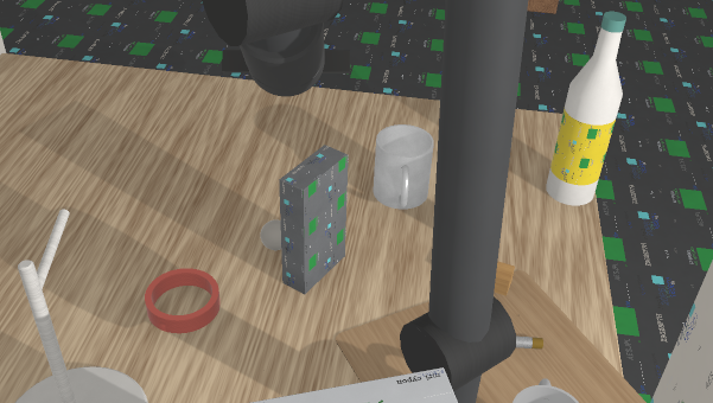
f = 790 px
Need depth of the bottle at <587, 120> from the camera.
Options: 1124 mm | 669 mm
1124 mm
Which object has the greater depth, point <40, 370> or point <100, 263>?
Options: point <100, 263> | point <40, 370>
point <100, 263>
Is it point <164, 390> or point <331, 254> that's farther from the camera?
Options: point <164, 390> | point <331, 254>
point <331, 254>
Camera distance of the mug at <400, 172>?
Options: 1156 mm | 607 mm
1156 mm
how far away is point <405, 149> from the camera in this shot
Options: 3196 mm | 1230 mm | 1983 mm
1230 mm
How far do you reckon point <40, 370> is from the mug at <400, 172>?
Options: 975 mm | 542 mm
542 mm
